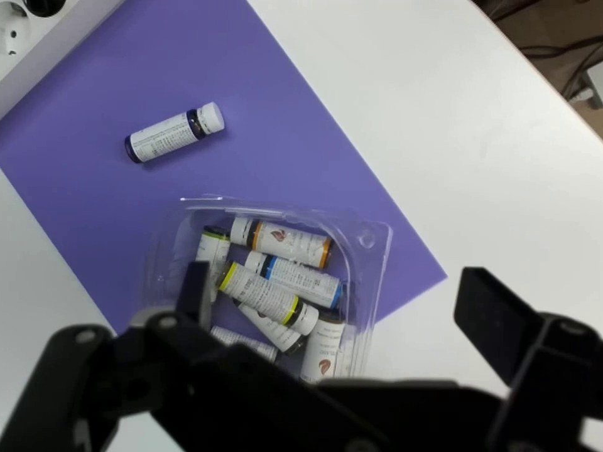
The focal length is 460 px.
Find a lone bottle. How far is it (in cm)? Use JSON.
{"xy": [163, 137], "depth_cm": 35.4}
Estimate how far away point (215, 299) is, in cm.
36.9
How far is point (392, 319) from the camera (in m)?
0.362
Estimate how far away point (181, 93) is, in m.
0.372
